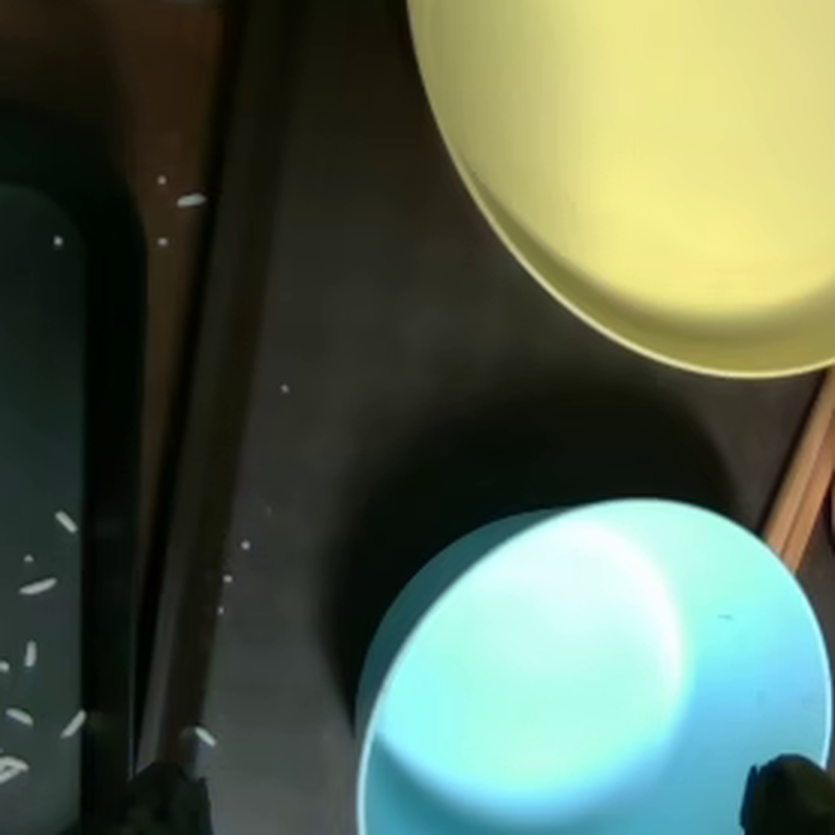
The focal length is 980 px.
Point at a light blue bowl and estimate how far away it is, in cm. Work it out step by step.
Location: (595, 670)
Edges: (363, 752), (827, 752)
Apparent size = 827 - 363 = 464 px
True size: about 11.5 cm
Depth = focal length * true size / apparent size = 980 * 11.5 / 464 = 24.3 cm
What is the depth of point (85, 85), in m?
0.20
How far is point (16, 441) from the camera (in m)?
0.21
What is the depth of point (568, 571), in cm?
25.9
